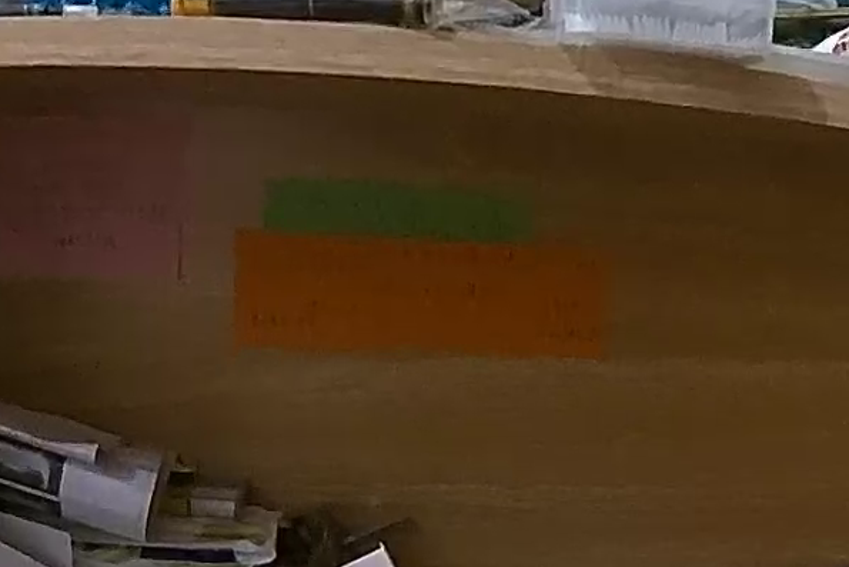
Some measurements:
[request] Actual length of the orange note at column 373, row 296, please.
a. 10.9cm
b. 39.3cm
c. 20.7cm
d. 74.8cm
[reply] c. 20.7cm
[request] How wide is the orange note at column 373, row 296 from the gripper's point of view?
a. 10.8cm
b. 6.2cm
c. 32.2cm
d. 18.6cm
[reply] b. 6.2cm
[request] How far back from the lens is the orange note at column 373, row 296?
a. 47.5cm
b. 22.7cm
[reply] a. 47.5cm
